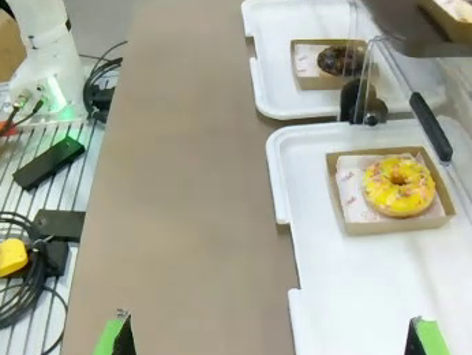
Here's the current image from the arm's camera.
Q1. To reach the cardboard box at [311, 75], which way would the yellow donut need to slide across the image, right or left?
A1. left

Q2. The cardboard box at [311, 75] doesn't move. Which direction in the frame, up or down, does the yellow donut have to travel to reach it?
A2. up

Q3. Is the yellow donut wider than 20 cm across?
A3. no

